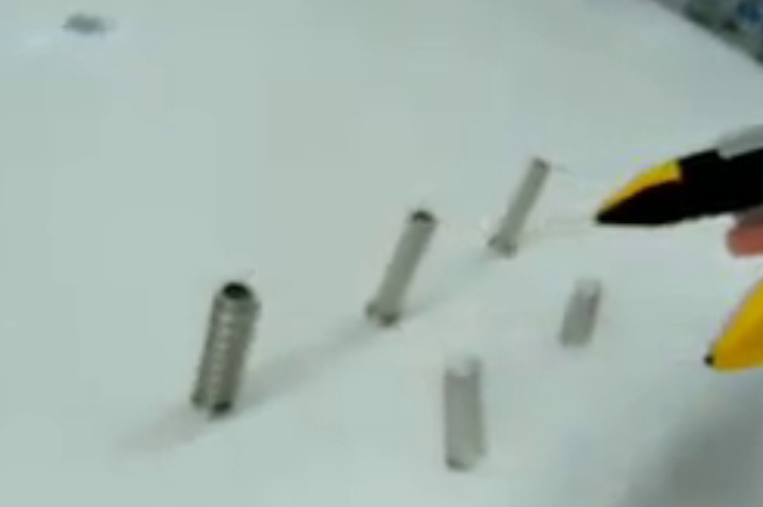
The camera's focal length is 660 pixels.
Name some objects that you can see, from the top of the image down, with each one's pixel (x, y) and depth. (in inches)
metal spring: [387, 303], 11.6 in
metal spring: [232, 328], 8.3 in
metal spring: [462, 387], 10.9 in

